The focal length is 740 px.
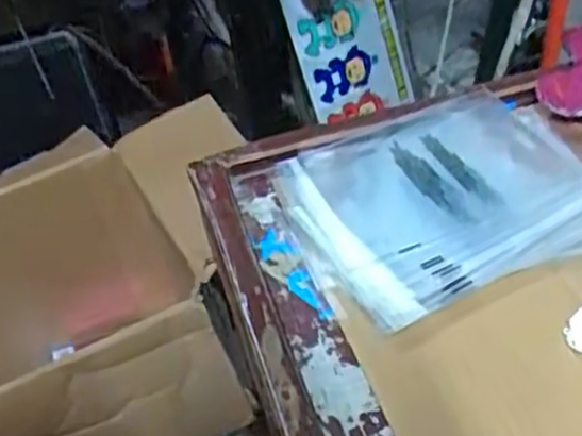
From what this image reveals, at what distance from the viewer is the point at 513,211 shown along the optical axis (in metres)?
0.493

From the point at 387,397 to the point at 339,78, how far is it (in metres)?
0.884

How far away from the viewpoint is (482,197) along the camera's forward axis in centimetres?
50.6

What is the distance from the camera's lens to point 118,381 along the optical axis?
664 millimetres

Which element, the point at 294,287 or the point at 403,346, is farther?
the point at 294,287

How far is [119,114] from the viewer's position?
109.1cm

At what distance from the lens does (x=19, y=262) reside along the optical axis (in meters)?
0.865

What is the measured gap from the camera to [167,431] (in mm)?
668

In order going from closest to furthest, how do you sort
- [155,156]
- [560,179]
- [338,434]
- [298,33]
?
[338,434], [560,179], [155,156], [298,33]

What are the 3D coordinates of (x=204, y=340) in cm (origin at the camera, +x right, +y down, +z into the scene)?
(-7.9, 11.3, 68.8)

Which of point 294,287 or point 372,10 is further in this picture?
point 372,10

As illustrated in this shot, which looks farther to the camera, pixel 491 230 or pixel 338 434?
pixel 491 230

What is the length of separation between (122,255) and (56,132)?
0.891ft

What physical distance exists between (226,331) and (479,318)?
0.307 metres

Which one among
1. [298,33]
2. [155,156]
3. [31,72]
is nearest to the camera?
[155,156]

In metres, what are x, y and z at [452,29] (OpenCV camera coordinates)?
(0.373, -0.436, 1.702)

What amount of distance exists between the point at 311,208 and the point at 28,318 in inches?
20.41

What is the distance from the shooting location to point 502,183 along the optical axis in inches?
20.20

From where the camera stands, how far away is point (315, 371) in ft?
1.419

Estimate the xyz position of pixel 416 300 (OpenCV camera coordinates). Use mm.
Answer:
(75, 49, 441)

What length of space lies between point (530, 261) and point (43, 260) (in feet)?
1.981

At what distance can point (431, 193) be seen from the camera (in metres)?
0.511

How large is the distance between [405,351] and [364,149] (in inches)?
7.18
